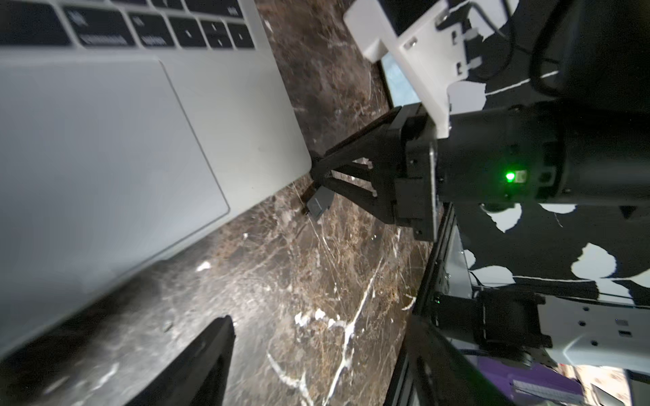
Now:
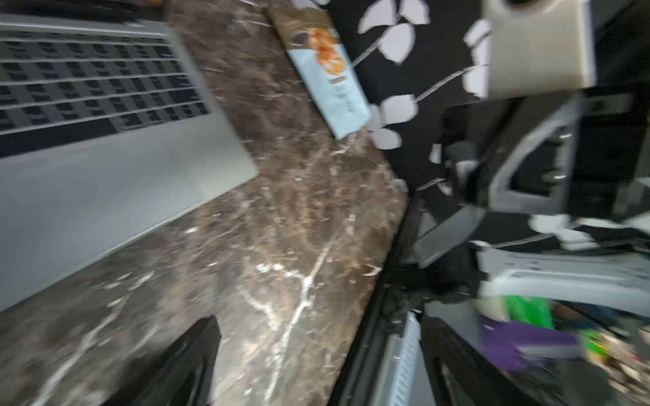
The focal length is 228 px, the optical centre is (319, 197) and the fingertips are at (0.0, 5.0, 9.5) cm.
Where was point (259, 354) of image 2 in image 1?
out of view
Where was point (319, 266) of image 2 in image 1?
[362, 305]
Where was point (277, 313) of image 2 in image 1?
[312, 386]
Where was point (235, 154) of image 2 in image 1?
[286, 128]
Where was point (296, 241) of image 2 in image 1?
[342, 271]
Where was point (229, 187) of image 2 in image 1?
[268, 192]
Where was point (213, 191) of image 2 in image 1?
[244, 198]
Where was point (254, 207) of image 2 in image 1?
[297, 222]
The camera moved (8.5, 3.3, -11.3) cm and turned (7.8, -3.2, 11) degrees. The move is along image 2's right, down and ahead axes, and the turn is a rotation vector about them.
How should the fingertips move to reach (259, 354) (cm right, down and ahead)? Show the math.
Match in image 1: out of view, so can't triangulate
Depth ≈ 24.7 cm
Right of the camera ≈ -6.5 cm
Down from the camera ≈ 16.0 cm
Offset = (right, down, depth) - fingertips = (-6.5, 16.0, 24.7) - (0.0, 5.0, 9.5) = (-6.5, 11.0, 15.2) cm
Between the fingers? no
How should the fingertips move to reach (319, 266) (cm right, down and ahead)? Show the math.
Match in image 1: (362, 305)
Lens distortion: small
Without the rotation = (362, 305) rotated by (-7.8, 3.2, -11) degrees = (404, 335)
Shift in x = 404 - 319 = 85 px
Pixels from centre = 404 - 319 = 85 px
Depth = (focal length * move right - pixels from centre * move ahead) / shift = (228 * 8.5 - 85 * (-11.3)) / 85 = (1938 - (-960.5)) / 85 = 2898.5 / 85 = 34.1 cm
Right of the camera ≈ 0.0 cm
Down from the camera ≈ 9.7 cm
Offset = (right, down, depth) - fingertips = (0.0, 9.7, 34.1) - (0.0, 5.0, 9.5) = (0.0, 4.7, 24.6) cm
Between the fingers? no
